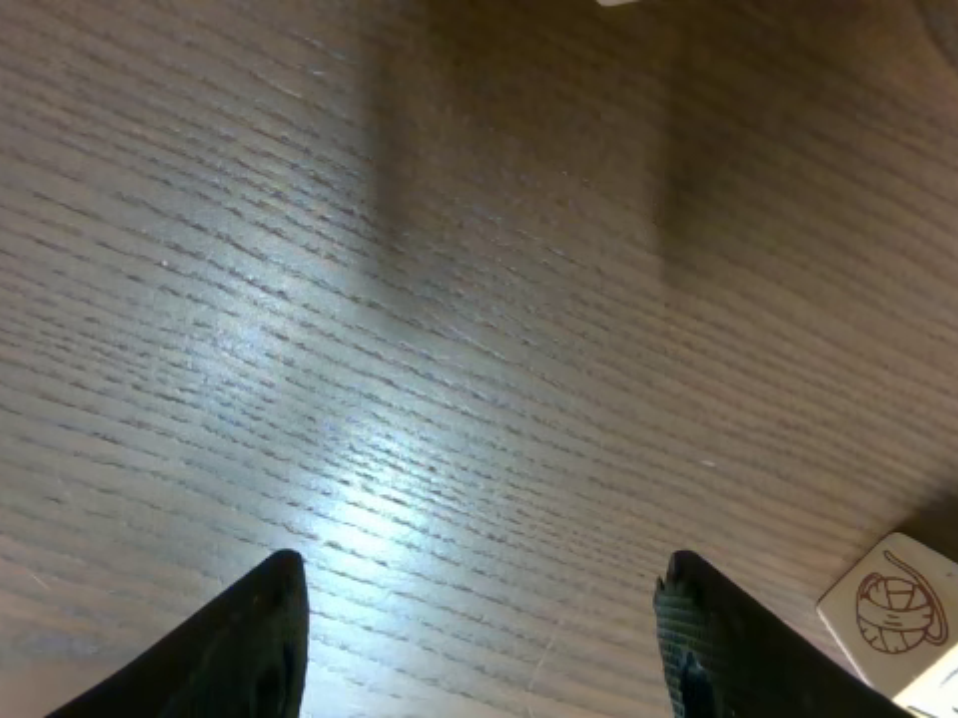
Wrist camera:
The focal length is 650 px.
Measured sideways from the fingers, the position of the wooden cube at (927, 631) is 100 mm right.
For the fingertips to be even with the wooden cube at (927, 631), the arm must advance 30 mm.
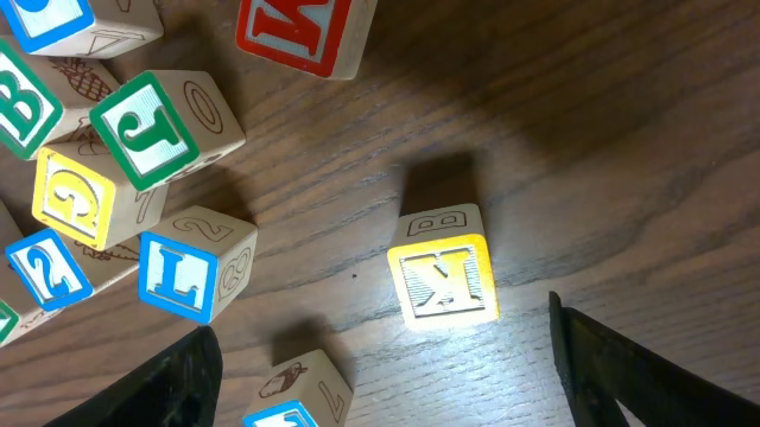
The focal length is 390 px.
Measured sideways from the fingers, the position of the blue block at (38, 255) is 129 mm left.
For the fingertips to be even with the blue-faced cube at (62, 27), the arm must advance 55 mm.
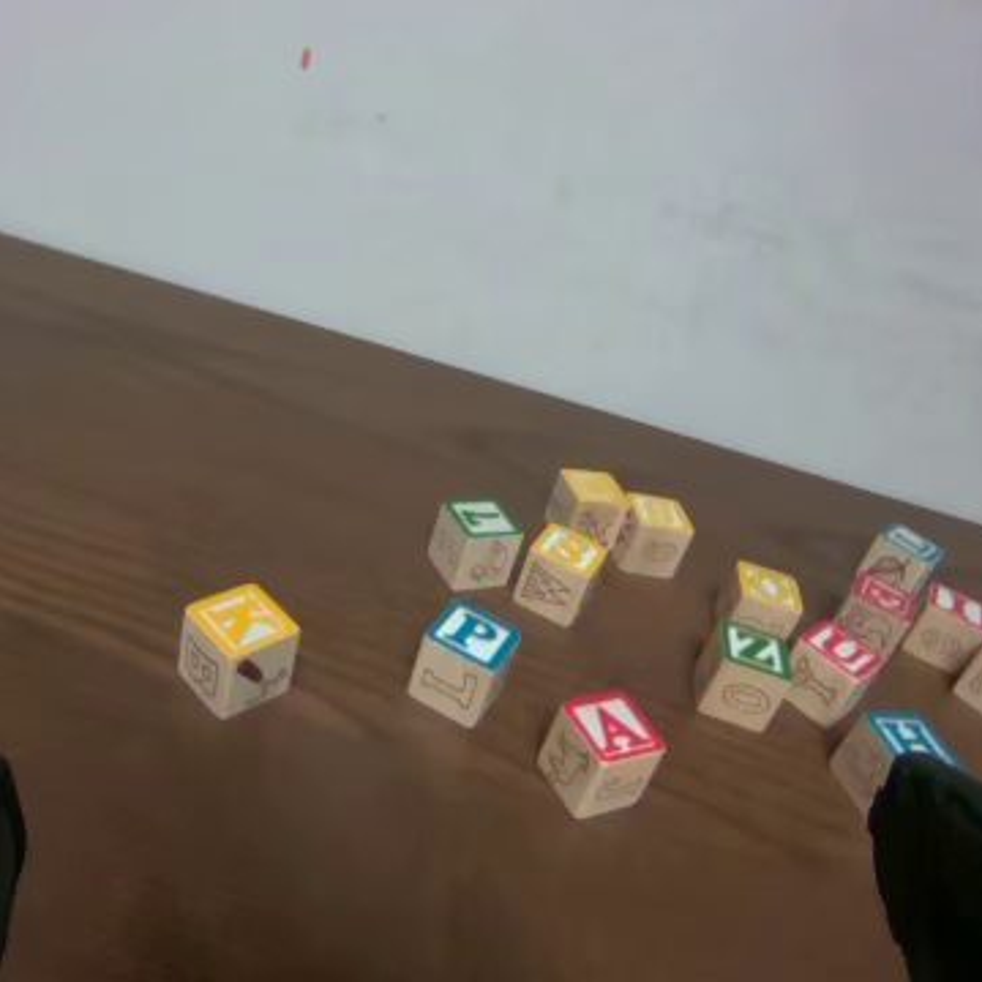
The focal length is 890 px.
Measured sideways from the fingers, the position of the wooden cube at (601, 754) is 55 mm right.
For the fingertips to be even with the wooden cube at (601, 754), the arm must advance 158 mm.
